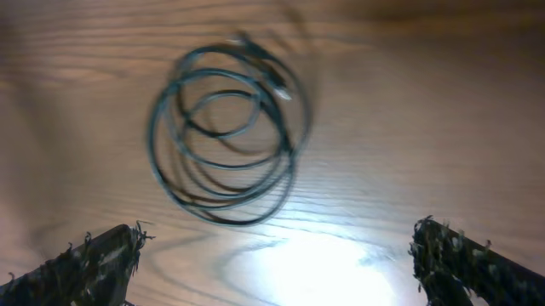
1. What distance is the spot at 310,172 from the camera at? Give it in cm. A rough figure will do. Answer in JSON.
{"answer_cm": 27}
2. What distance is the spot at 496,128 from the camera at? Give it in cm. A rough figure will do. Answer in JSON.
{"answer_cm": 22}
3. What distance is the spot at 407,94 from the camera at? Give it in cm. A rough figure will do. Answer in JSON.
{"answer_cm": 23}
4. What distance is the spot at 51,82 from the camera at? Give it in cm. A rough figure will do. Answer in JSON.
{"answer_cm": 36}
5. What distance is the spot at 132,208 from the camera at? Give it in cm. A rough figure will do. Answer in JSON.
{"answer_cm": 33}
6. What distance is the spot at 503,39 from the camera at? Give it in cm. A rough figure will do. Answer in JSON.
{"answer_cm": 21}
